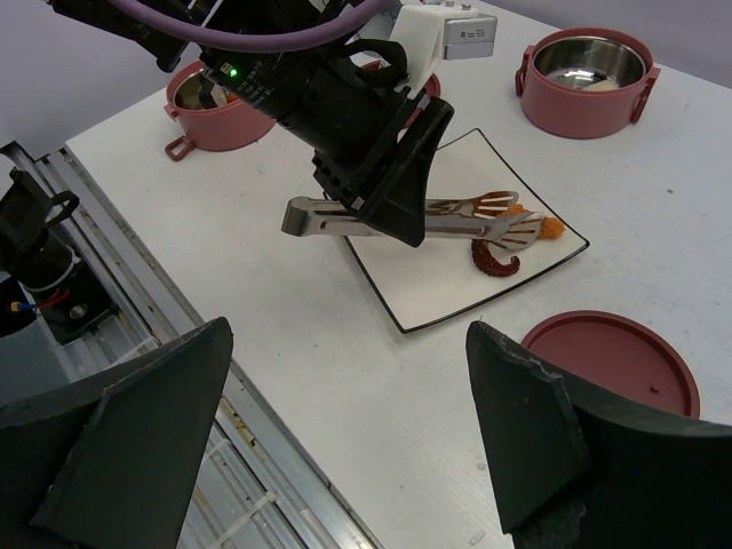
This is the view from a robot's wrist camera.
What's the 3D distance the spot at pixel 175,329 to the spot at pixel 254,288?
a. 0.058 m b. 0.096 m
b. 0.096 m

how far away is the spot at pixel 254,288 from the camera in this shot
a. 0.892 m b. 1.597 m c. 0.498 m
c. 0.498 m

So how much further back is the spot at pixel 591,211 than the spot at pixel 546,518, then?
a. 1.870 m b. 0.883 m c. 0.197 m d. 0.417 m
d. 0.417 m

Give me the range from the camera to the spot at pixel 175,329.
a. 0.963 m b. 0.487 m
b. 0.487 m

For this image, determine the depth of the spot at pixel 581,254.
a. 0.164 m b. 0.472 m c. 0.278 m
b. 0.472 m

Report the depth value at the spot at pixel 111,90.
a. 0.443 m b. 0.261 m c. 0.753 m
c. 0.753 m

